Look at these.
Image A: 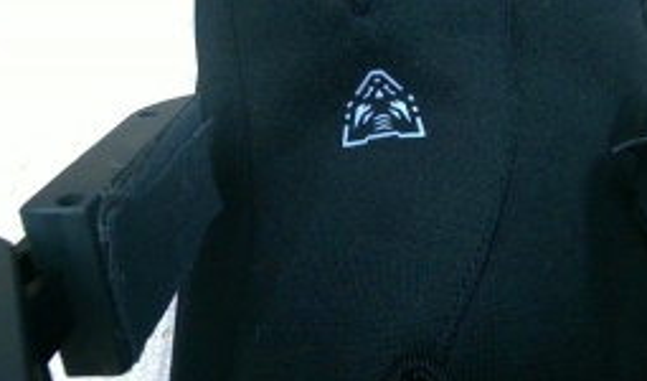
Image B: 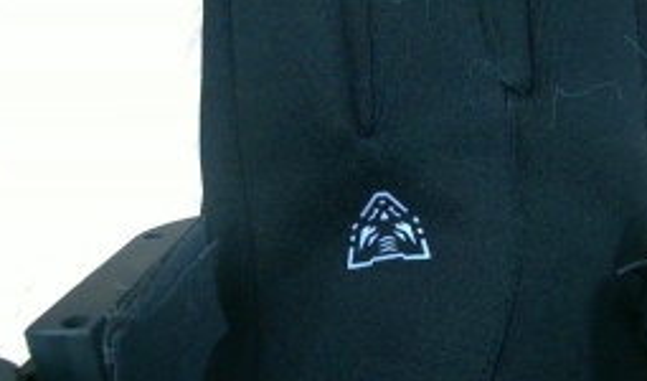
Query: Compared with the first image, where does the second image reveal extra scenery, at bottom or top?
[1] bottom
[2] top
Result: 2
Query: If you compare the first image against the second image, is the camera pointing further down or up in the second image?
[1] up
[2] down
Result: 1
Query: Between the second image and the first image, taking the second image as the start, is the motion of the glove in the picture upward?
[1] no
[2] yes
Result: 2
